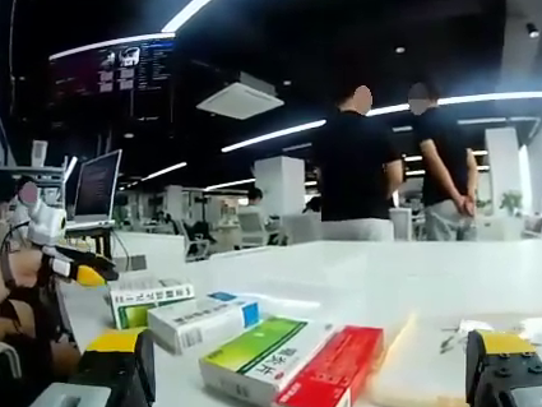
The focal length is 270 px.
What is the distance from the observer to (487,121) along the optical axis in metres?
3.55

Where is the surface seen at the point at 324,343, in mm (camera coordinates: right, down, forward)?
(45, 125, 213)

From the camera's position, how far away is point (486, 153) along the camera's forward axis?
3566mm

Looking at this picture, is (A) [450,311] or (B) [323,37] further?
(B) [323,37]

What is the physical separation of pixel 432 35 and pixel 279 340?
3502 mm

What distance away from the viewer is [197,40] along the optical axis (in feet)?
8.74

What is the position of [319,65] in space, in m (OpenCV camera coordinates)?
(0.600, -1.862, 3.259)

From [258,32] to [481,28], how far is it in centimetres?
263.8

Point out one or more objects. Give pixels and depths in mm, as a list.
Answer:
- blue-and-white box (207, 320): 280 mm
- green-and-white box (260, 357): 188 mm
- red box (330, 377): 160 mm
- green-striped box (151, 301): 320 mm

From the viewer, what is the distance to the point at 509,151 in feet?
10.86

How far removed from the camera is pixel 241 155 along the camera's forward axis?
5.38m

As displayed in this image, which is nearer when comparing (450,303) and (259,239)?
(450,303)

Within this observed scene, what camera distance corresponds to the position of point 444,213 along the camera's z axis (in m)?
1.40

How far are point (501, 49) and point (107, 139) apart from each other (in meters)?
4.14

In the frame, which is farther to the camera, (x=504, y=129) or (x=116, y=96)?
(x=504, y=129)

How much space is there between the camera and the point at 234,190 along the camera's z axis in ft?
16.83

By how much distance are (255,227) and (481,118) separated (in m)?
4.38

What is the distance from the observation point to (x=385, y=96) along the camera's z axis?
12.611 ft
